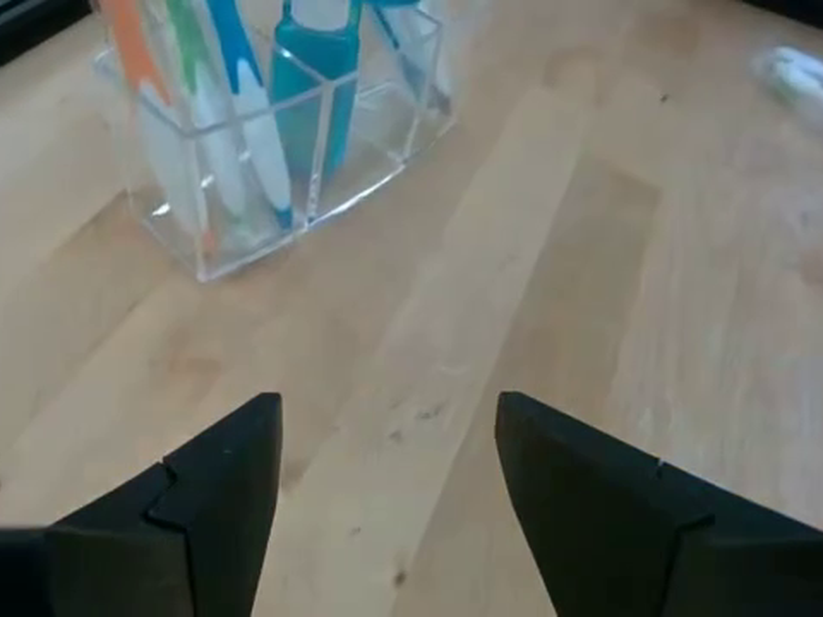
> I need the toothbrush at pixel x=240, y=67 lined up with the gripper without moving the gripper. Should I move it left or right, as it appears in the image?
right
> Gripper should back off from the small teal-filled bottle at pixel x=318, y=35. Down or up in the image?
down
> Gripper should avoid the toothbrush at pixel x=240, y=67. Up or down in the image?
down
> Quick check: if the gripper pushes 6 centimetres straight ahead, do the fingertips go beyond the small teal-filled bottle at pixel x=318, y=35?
no
